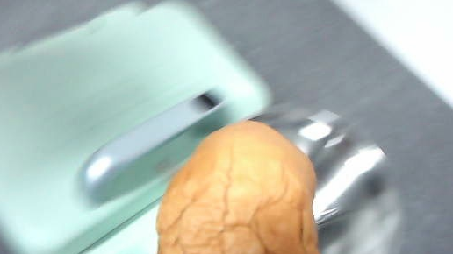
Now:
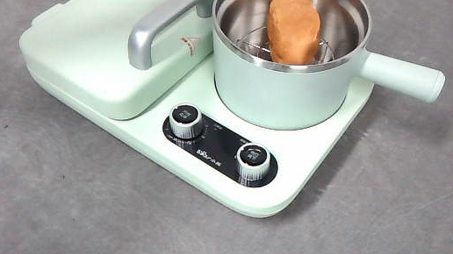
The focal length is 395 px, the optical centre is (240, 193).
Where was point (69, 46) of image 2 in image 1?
out of view
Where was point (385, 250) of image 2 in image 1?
out of view
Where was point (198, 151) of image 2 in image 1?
out of view
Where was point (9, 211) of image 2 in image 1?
out of view
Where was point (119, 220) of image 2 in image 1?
out of view
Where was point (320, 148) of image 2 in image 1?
out of view
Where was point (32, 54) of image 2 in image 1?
out of view
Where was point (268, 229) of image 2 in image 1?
out of view
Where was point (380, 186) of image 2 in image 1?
out of view
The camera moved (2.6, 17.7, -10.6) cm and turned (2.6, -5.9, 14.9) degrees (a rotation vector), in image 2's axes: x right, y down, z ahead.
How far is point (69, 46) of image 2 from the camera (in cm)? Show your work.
Match in image 1: out of view, so can't triangulate
Estimated depth ≈ 42.9 cm
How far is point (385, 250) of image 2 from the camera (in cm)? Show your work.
Match in image 1: out of view, so can't triangulate
Estimated depth ≈ 41.6 cm
